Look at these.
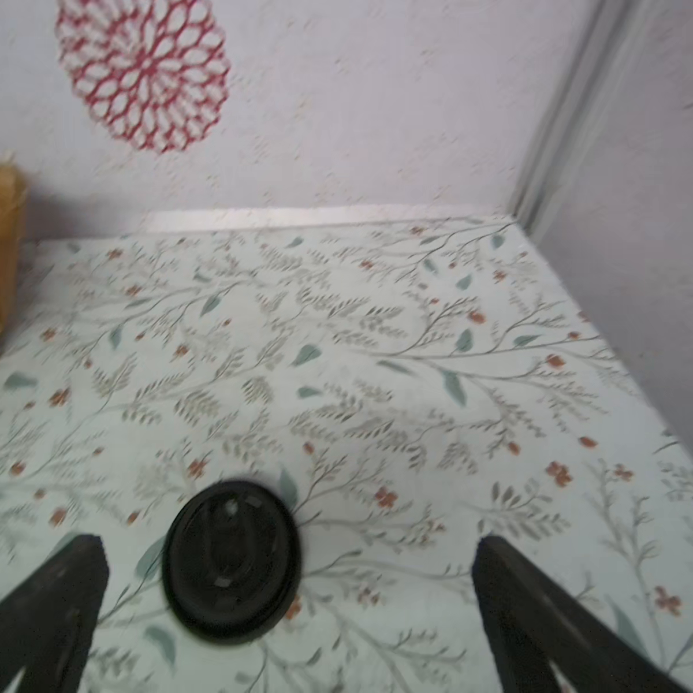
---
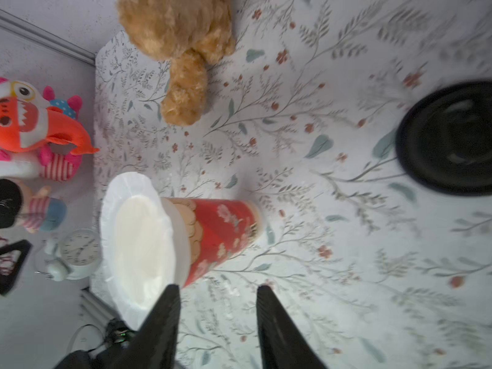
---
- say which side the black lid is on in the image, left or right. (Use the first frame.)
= left
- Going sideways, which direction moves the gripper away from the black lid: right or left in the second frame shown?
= left
